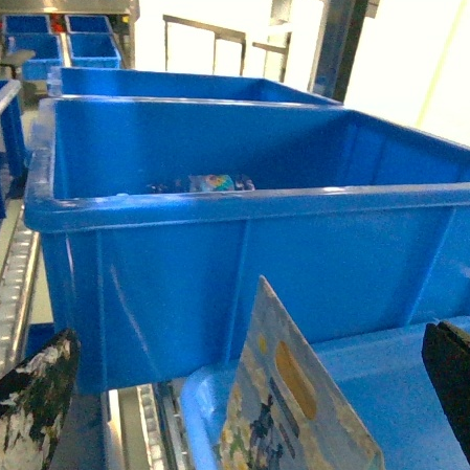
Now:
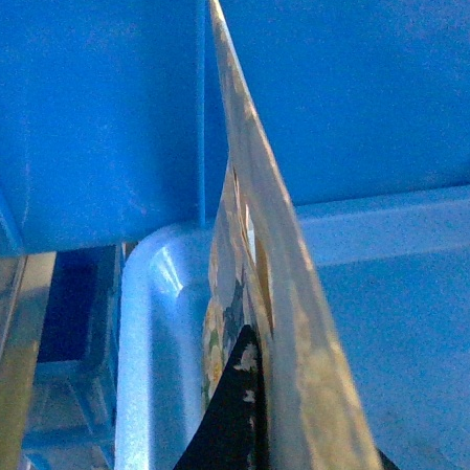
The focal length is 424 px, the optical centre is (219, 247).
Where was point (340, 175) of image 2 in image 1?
[309, 328]
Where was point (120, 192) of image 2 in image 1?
[178, 347]
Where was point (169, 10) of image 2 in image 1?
[228, 255]
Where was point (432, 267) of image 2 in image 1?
[370, 385]
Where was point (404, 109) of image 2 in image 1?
[344, 290]
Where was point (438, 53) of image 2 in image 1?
[359, 263]
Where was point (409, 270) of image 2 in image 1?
[356, 388]
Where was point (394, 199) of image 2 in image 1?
[342, 341]
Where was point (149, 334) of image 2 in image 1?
[207, 443]
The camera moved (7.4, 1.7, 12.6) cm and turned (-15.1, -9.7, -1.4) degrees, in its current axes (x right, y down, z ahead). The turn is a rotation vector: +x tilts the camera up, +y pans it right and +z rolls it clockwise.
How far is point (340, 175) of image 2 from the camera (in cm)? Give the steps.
Match in image 1: (309, 328)
Lens distortion: small
With the camera's turn undone = (309, 328) rotated by (15.1, 9.7, 1.4) degrees = (385, 219)
Disparity in x = 385 - 340 = 45 px
Pixels from centre = 385 - 219 = 166 px
Depth = (focal length * move right - pixels from centre * move ahead) / disparity = (424 * 7.4 - 166 * 12.6) / 45 = (3137.6 - 2091.6) / 45 = 1046 / 45 = 23.2 cm
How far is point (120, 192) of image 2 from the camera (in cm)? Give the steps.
Match in image 1: (178, 347)
Lens distortion: small
With the camera's turn undone = (178, 347) rotated by (15.1, 9.7, 1.4) degrees = (249, 233)
Disparity in x = 249 - 120 = 129 px
Pixels from centre = 249 - 219 = 30 px
Depth = (focal length * move right - pixels from centre * move ahead) / disparity = (424 * 7.4 - 30 * 12.6) / 129 = (3137.6 - 378) / 129 = 2759.6 / 129 = 21.4 cm
